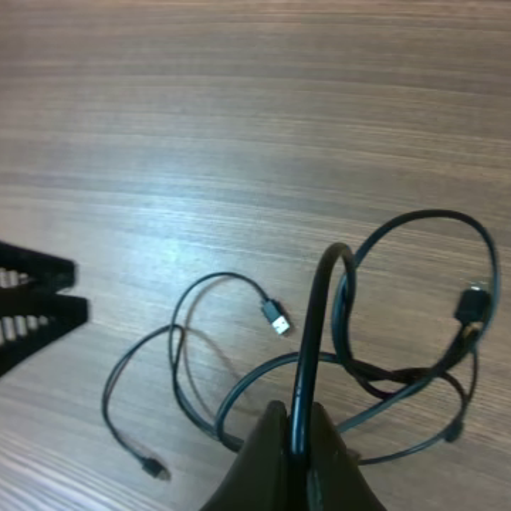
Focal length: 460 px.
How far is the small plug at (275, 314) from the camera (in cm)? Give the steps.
Physical span ≈ 3.1 cm
Endpoints: (266, 301), (286, 331)
Apparent span = √((286 - 266)² + (331 - 301)²) = 36 px
Distance = focal length · physical span / apparent span = 460 · 3.1 / 36 = 39.6 cm
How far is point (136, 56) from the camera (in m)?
0.522
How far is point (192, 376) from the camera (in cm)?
40.9
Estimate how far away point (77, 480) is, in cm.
41.4
